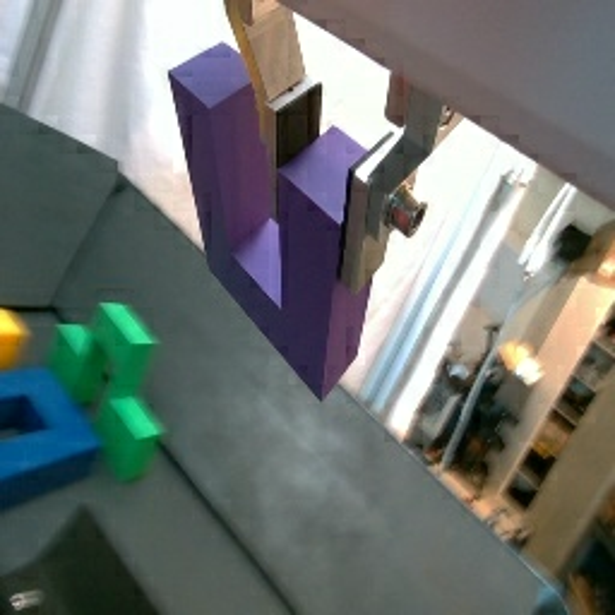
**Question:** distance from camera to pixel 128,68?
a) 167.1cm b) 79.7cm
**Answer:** b

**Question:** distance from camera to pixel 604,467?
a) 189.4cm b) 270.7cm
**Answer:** b

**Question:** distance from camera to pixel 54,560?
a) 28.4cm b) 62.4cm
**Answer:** a

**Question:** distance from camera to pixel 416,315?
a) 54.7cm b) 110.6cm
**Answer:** a

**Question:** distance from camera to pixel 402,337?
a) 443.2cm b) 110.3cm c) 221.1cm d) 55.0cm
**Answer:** d

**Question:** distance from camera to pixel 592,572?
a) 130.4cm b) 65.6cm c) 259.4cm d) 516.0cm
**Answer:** c

